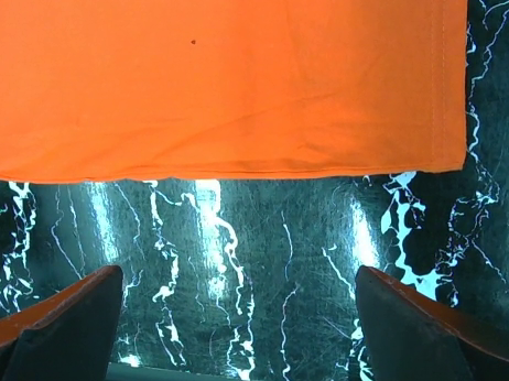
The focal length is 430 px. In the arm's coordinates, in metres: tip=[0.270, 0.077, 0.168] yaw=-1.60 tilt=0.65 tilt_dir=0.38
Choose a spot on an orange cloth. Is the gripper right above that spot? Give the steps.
Orange cloth: at (43, 65)
Going straight down, the gripper lands at: (307, 184)
Error right in the image ≈ -0.196 m
Error up in the image ≈ 0.082 m
Image right, in the arm's axes = (cos(yaw), sin(yaw)) = (cos(-1.60), sin(-1.60)) = (-0.029, -1.000)
Image up, in the arm's axes = (-sin(yaw), cos(yaw)) = (1.000, -0.029)
Move = error right × image right + error up × image up = -0.196 × (-0.029, -1.000) + 0.082 × (1.000, -0.029) = (0.088, 0.194) m
Target = tip + move = (0.270, 0.077) + (0.088, 0.194) = (0.358, 0.271) m
Length of the move = √(0.088² + 0.194²) = 0.213 m
Lined up (within 0.02 m)? 0.213 ≥ 0.02, so no
